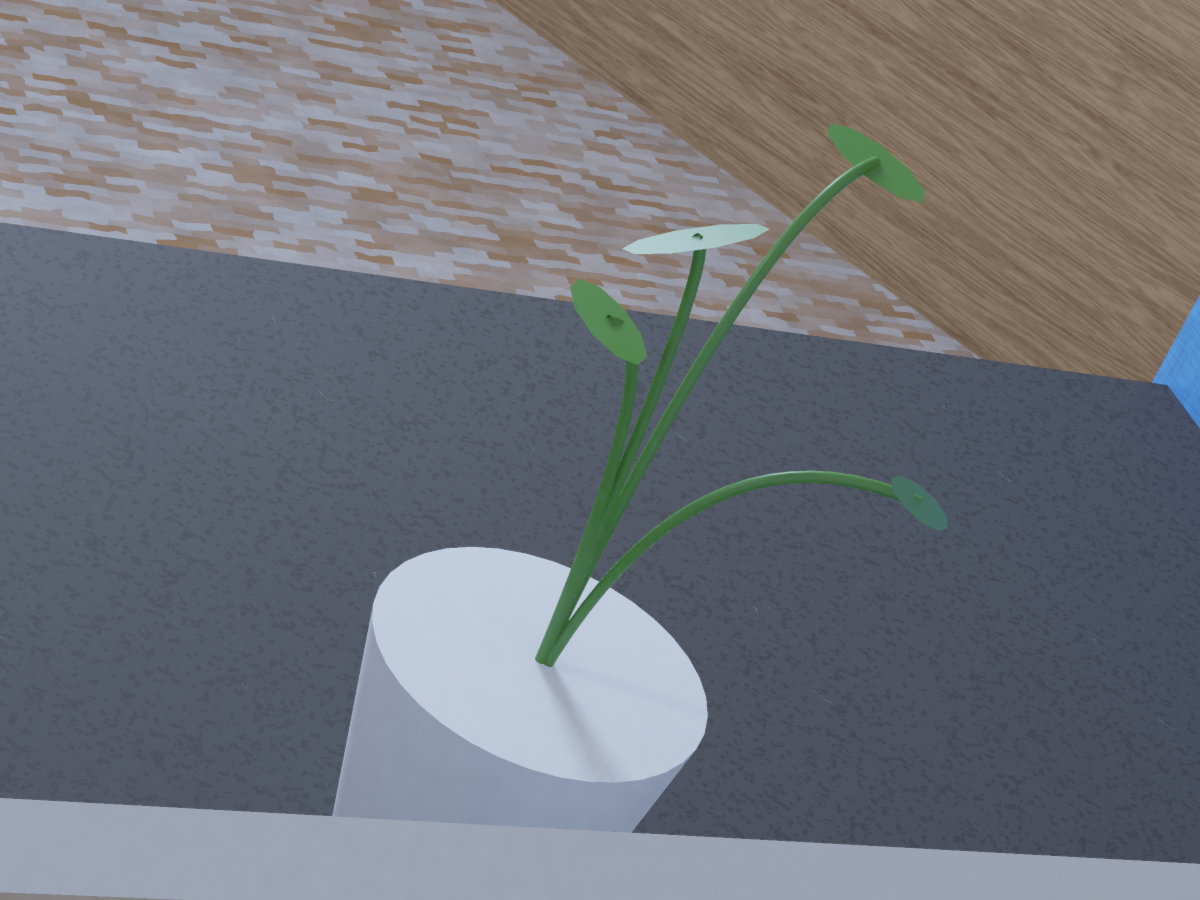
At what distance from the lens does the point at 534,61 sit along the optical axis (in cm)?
372.8

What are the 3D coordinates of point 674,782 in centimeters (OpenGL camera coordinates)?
(2.9, -12.8, -122.4)

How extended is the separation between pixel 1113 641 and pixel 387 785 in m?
0.484

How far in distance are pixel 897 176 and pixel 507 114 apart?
101.72 inches

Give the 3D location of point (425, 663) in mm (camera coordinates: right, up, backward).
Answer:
(-57, -70, -1042)

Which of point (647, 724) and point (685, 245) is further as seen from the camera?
point (647, 724)

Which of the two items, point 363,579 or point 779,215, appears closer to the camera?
point 363,579

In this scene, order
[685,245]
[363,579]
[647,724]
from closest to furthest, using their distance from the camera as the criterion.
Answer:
[685,245] → [647,724] → [363,579]

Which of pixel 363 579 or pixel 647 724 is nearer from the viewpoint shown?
pixel 647 724

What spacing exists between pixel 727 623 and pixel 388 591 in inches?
11.39

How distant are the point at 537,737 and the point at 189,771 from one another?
0.158m

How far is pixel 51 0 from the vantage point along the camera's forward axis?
341.6 centimetres

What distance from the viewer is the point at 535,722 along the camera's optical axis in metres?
1.038

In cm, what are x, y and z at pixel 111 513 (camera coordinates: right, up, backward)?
(-19.0, -2.5, -123.4)

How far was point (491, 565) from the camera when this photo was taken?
1103 mm

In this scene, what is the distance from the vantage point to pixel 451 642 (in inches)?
41.62

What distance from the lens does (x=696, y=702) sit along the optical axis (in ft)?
3.544

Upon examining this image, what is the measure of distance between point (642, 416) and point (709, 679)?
0.977ft

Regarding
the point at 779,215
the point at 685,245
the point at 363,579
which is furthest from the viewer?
the point at 779,215

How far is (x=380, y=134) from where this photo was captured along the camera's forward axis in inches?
135.40

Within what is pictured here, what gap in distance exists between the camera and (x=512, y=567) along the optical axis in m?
1.106

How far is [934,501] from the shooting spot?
3.356 ft

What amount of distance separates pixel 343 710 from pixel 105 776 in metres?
0.111
